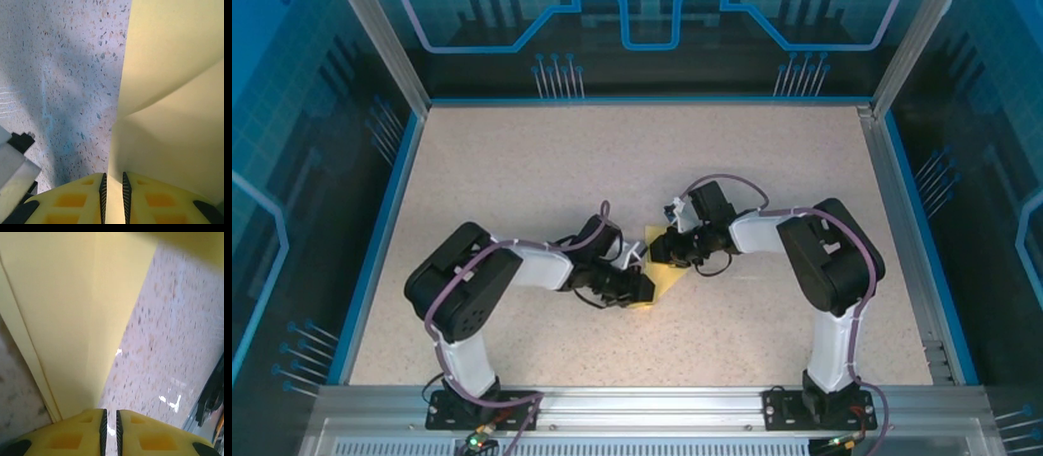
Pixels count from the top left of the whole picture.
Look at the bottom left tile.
Operator: Give the distance from the end effector fingertips to the paper at (71, 312).
Robot: 5.3 centimetres
